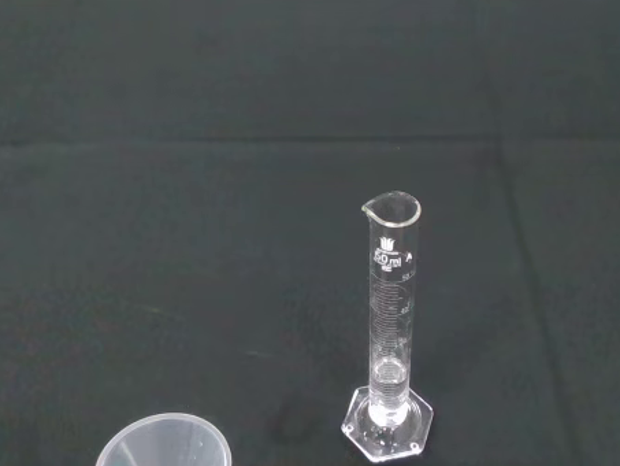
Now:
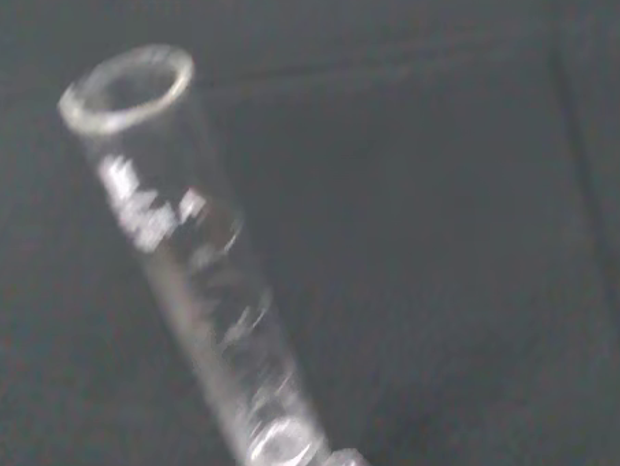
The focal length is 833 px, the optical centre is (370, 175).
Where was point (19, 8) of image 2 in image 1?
[87, 50]
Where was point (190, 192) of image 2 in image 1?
[409, 253]
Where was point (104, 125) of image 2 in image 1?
[385, 224]
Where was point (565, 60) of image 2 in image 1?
[504, 155]
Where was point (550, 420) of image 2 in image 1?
[502, 371]
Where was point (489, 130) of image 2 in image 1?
[458, 197]
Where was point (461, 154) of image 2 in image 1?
[442, 211]
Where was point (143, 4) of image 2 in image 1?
[192, 63]
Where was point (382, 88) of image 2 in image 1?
[385, 158]
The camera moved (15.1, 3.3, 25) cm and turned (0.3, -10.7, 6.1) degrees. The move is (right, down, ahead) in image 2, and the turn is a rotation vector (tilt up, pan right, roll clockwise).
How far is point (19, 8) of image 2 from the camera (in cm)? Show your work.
In image 1: (87, 50)
Lens distortion: small
With the camera's turn undone = (87, 50) rotated by (-0.3, 10.7, -6.1) degrees = (241, 81)
Parallax in x = 241 - 19 = 222 px
Pixels from centre = 241 - 370 = -129 px
Depth = (focal length * move right - pixels from centre * move ahead) / parallax = (833 * 15.1 - (-129) * 25) / 222 = (12578.3 - (-3225)) / 222 = 15803.3 / 222 = 71.2 cm
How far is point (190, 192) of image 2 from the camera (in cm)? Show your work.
In image 1: (409, 253)
Lens distortion: small
With the camera's turn undone = (409, 253) rotated by (-0.3, 10.7, -6.1) degrees = (577, 246)
Parallax in x = 577 - 190 = 387 px
Pixels from centre = 577 - 370 = 207 px
Depth = (focal length * move right - pixels from centre * move ahead) / parallax = (833 * 15.1 - 207 * 25) / 387 = (12578.3 - 5175) / 387 = 7403.3 / 387 = 19.1 cm
